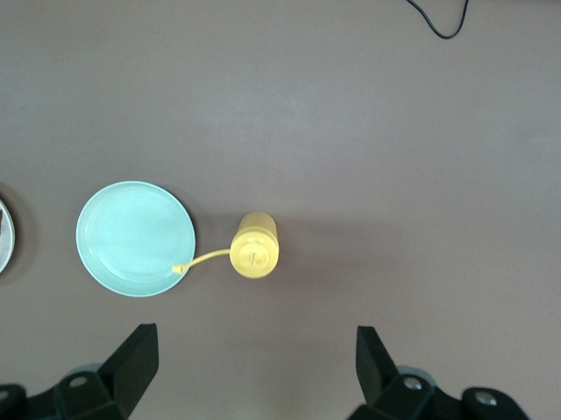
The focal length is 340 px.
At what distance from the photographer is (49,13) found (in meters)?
0.53

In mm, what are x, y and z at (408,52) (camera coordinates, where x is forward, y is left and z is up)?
(551, -205, 260)

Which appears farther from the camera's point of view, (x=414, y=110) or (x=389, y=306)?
(x=389, y=306)

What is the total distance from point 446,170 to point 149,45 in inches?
21.09

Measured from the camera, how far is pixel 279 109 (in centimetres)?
56.1

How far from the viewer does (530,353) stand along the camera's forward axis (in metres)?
0.64

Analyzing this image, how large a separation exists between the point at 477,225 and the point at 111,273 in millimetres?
647

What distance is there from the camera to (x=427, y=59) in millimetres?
553

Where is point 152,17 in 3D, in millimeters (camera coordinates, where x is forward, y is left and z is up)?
(536, 207, 309)

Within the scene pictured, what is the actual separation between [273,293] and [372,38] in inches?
18.24

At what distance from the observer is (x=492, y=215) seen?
594 mm

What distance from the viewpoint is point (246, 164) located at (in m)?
0.57

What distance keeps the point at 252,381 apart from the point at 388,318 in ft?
0.93

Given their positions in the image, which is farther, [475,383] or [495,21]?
[475,383]

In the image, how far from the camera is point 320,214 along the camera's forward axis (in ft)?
1.93

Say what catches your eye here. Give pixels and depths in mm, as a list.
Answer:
- yellow squeeze bottle (256, 255): 421 mm
- mint-green plate (133, 237): 582 mm

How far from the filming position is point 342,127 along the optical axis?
1.860 ft
